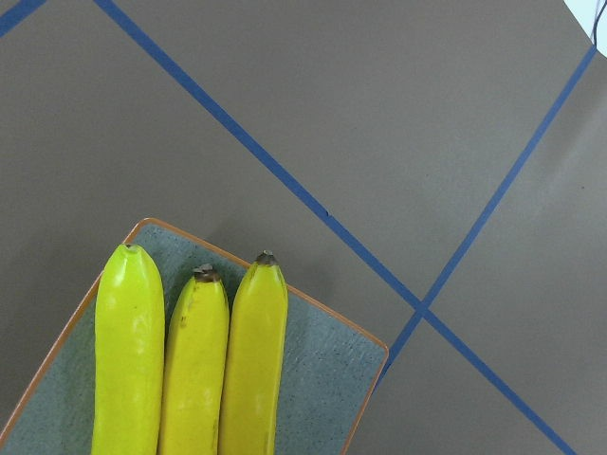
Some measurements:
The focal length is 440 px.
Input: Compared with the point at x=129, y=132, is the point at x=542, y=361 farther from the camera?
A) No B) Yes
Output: B
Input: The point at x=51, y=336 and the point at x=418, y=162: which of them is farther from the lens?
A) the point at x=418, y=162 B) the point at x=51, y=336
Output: A
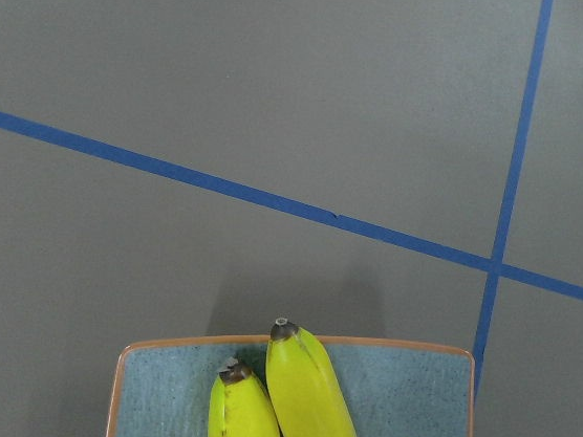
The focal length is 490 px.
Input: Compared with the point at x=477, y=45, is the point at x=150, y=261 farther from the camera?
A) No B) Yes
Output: A
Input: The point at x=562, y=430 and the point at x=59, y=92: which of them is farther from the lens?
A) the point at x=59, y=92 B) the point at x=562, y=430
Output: B
